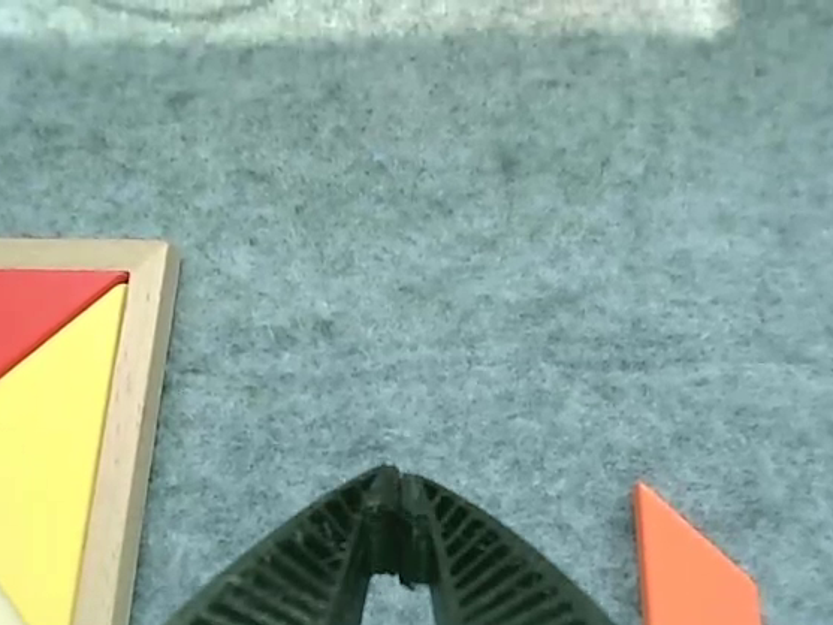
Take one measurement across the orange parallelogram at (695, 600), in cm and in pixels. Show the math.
True size ≈ 2.7 cm
Edge pixels: (641, 607), (759, 594)
Size in the image = √((759 - 641)² + (607 - 594)²) = 119 px
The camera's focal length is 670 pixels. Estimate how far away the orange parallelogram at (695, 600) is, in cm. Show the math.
Distance from the camera = focal length × true size / size in the image = 670 × 2.7 / 119 = 15.2 cm
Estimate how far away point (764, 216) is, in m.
0.189
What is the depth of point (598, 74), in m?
0.202
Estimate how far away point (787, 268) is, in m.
0.184
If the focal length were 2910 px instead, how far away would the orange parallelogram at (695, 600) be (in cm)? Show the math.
Distance from the camera = focal length × true size / size in the image = 2910 × 2.7 / 119 = 66.0 cm
